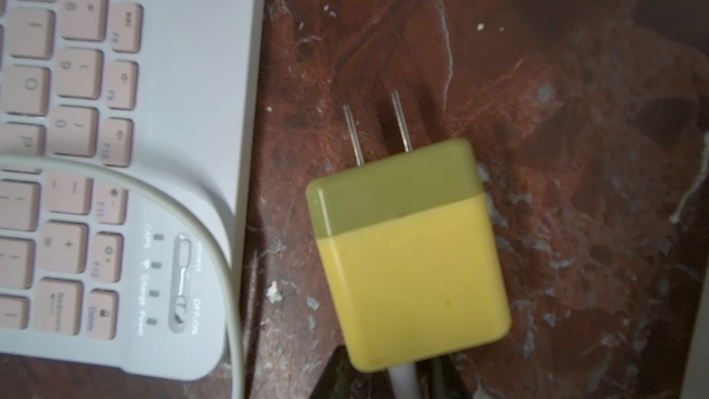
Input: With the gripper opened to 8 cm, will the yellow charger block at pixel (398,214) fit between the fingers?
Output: yes
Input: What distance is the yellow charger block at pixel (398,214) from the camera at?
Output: 2.8 in
